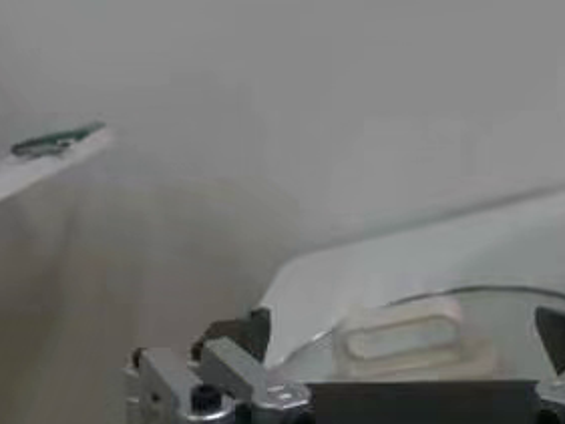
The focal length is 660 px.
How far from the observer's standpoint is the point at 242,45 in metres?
0.720

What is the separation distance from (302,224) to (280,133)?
0.109 meters

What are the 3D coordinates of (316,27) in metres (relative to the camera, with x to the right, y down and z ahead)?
(0.038, -0.196, 0.691)

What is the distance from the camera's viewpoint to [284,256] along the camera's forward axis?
795mm

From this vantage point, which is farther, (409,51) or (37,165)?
(409,51)

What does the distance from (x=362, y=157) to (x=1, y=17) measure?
0.446 metres

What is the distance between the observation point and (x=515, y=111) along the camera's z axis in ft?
2.179

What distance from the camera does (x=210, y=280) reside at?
32.85 inches

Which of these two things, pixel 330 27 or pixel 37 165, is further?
pixel 330 27

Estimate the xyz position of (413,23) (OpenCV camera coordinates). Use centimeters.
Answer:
(13.6, -19.6, 66.2)

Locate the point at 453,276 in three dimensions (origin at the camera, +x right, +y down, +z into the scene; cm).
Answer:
(15.4, 5.7, 57.9)

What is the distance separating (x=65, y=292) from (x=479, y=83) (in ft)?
1.912

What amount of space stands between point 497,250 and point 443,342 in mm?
224

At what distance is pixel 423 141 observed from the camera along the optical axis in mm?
703

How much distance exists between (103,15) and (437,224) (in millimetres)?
436

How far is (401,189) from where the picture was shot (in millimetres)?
728

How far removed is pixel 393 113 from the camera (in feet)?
2.301

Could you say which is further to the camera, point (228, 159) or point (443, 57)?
point (228, 159)

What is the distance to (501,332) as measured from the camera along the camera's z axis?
468 millimetres

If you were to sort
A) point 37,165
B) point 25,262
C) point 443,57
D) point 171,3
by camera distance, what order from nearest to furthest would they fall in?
point 37,165 → point 443,57 → point 171,3 → point 25,262

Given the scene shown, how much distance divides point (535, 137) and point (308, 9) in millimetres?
276

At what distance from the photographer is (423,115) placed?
69.2 centimetres

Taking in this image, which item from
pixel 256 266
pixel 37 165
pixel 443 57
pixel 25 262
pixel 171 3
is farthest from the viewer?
pixel 25 262
